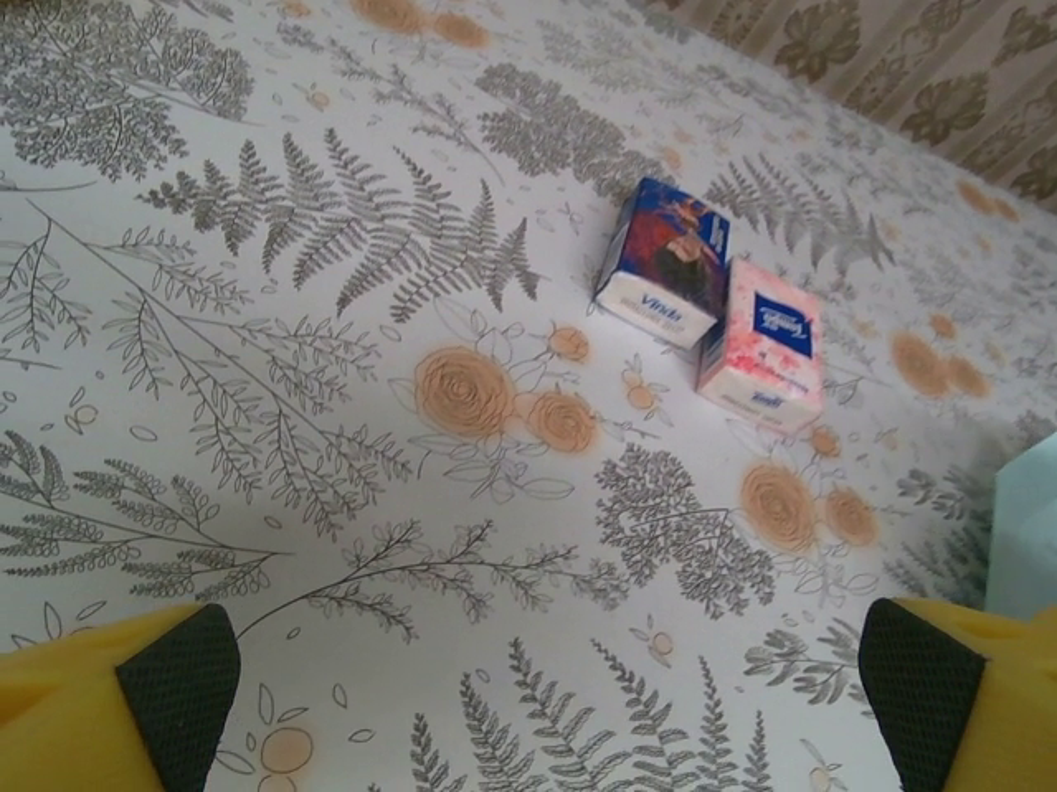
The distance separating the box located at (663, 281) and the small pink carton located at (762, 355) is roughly 5.5 centimeters.
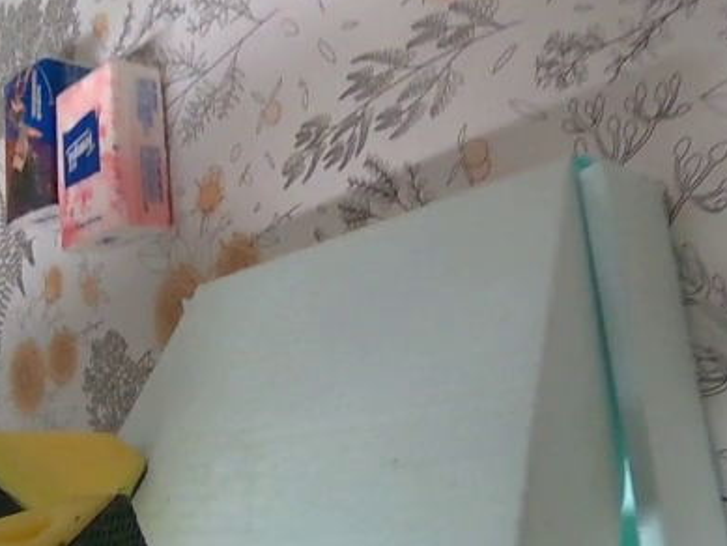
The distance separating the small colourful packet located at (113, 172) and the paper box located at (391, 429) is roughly 21.6 centimeters.
